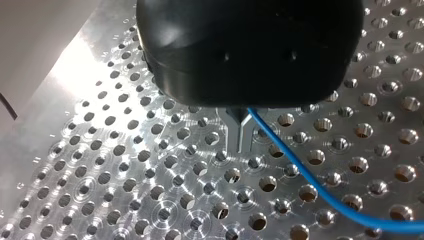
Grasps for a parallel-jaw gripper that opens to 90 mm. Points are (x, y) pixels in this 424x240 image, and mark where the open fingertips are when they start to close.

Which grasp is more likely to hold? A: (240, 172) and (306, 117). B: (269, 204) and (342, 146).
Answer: A

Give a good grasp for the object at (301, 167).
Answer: [[245, 133], [307, 163]]

